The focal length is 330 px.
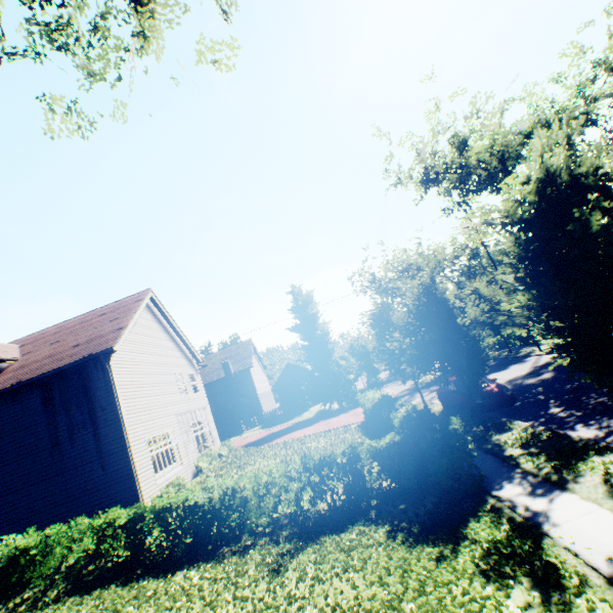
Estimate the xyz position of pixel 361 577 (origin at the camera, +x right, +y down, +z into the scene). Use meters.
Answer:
(1.02, 5.06, 6.04)

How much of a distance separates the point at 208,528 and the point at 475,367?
9.65 m

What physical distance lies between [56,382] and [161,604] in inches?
449

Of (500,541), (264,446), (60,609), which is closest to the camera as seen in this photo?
(500,541)

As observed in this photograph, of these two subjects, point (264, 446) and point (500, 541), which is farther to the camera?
point (264, 446)

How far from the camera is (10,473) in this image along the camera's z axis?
44.1 feet

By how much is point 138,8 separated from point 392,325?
56.7 feet

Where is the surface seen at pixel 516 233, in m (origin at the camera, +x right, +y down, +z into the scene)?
(3.91, -1.35, 6.24)

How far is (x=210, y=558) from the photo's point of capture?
325 inches

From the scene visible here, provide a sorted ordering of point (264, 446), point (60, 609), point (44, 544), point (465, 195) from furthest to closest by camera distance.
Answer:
point (465, 195) → point (264, 446) → point (44, 544) → point (60, 609)

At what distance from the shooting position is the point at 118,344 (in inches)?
569

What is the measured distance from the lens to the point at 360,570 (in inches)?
246

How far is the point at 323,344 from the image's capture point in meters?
34.4

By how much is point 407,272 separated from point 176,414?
31.7m

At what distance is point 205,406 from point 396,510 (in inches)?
680

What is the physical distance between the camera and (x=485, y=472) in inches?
354

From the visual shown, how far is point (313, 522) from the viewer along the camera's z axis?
8.70 metres

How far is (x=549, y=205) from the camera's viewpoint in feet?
18.5

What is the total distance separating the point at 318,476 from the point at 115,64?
11.3 metres

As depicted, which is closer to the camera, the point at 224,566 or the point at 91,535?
the point at 224,566

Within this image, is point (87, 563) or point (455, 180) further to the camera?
point (455, 180)

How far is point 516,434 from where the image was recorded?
35.3 feet

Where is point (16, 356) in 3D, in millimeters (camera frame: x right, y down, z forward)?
(-15187, 2652, 16749)
